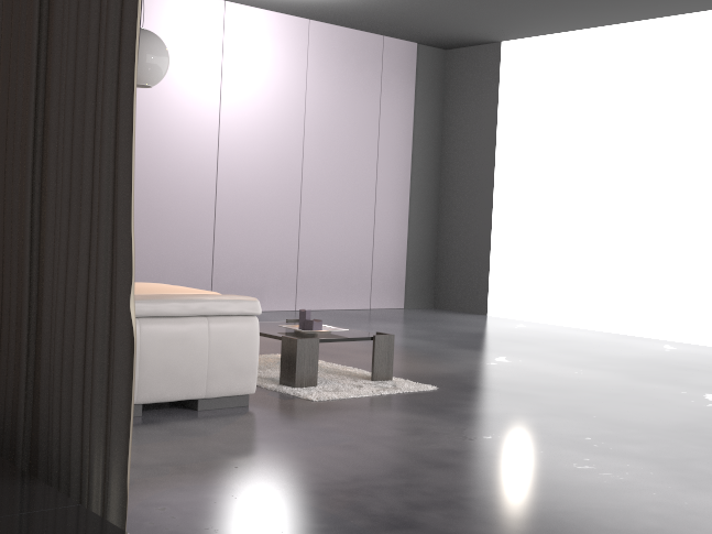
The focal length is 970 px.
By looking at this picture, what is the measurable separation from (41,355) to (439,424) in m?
2.35

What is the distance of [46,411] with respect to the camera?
8.63 ft

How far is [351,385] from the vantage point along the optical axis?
5.46m

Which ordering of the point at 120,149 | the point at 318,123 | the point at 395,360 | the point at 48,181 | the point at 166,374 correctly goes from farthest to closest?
1. the point at 318,123
2. the point at 395,360
3. the point at 166,374
4. the point at 48,181
5. the point at 120,149

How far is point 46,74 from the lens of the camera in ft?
8.77

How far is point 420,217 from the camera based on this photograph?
11.1 m

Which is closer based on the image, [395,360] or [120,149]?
[120,149]

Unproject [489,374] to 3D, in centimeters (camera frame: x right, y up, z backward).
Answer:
(85, -69, -622)

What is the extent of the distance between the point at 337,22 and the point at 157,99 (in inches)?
85.8

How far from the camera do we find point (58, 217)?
101 inches

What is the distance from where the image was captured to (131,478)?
11.2 feet

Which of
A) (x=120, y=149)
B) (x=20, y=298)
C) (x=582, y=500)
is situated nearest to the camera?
(x=120, y=149)

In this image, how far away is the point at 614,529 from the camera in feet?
9.98

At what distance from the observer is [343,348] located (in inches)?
284

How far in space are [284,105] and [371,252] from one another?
6.29 ft

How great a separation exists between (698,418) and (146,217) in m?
5.58

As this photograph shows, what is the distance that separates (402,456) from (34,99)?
2006mm

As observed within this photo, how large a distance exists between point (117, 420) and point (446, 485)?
1563 mm

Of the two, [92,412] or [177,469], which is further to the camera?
[177,469]

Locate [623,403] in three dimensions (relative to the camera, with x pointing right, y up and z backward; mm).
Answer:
(1482, -756, -5365)

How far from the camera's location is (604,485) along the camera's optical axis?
358 cm

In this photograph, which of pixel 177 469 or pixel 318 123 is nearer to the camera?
pixel 177 469

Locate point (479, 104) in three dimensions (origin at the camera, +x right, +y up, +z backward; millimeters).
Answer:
(1379, 1821, -10817)
